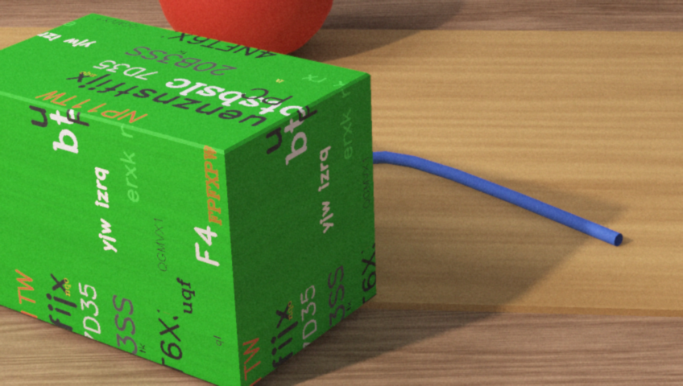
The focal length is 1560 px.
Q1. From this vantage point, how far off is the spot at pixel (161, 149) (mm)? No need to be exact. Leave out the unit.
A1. 436

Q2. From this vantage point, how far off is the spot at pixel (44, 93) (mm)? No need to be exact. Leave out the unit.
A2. 466

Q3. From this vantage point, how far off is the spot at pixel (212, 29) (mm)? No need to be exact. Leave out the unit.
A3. 675

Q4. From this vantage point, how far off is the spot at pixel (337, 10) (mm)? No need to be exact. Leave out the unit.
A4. 781

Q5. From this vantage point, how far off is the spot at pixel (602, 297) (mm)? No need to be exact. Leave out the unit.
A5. 501

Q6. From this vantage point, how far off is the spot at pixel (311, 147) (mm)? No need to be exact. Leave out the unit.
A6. 456

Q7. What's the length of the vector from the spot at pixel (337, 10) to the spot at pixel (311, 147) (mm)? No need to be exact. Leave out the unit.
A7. 335

